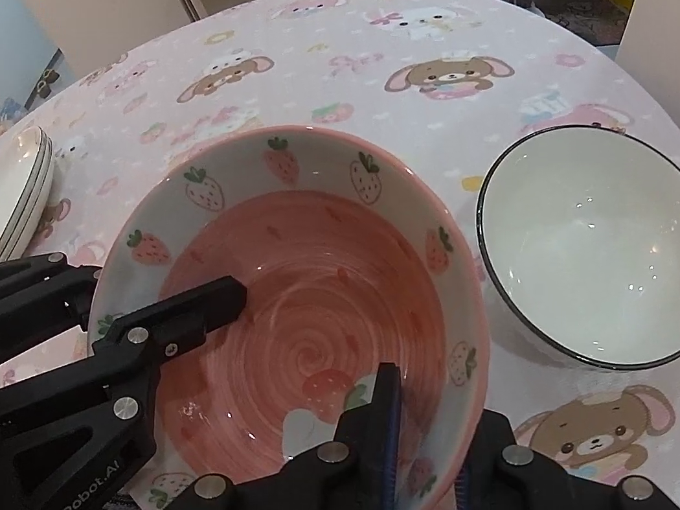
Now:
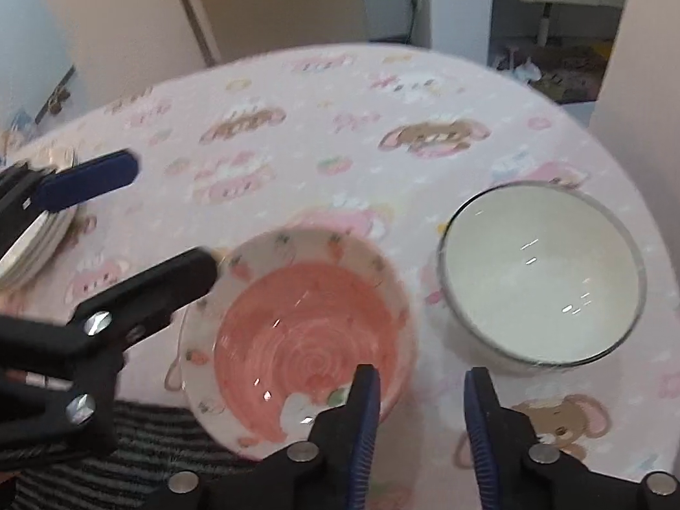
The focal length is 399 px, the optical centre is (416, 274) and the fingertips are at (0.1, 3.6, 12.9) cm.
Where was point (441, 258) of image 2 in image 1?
[479, 220]
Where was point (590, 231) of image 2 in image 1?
[656, 185]
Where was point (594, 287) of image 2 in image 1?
[663, 257]
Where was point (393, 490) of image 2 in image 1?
out of view
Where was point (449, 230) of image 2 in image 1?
[487, 190]
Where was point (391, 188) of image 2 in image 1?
[401, 136]
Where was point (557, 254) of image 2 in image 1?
[614, 214]
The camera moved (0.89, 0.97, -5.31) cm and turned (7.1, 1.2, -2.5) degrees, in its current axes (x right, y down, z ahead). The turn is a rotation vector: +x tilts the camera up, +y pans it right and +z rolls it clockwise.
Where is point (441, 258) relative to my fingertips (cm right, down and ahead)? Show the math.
Same point in image 1: (479, 220)
Lens distortion: small
With the camera's turn undone = (479, 220) rotated by (-7.1, -1.2, 2.5) degrees = (471, 272)
Parallax in x = 471 - 441 = 30 px
Pixels from centre = 471 - 416 = 55 px
Depth = (focal length * move right - pixels from centre * move ahead) / parallax = (399 * 0.89 - 55 * (-5.31)) / 30 = (355.11 - (-292.05)) / 30 = 647.16 / 30 = 21.6 cm
Right of the camera = (x - centre x) * depth / focal length = (441 - 416) * 21.6 / 399 = 1.4 cm
Down from the camera = (y - centre y) * depth / focal length = (258 - 274) * 21.6 / 399 = -0.9 cm
Offset = (right, down, depth) - fingertips = (1.4, -0.9, 21.6) - (0.1, 3.6, 12.9) = (1.3, -4.5, 8.7) cm
Between the fingers? no
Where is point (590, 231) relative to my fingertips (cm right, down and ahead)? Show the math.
Same point in image 1: (656, 185)
Lens distortion: too large to triangulate
Depth ~ 22.8 cm
Right of the camera ~ 10.7 cm
Down from the camera ~ -2.7 cm
Offset = (right, down, depth) - fingertips = (10.7, -2.7, 22.8) - (0.1, 3.6, 12.9) = (10.6, -6.3, 9.9) cm
Between the fingers? no
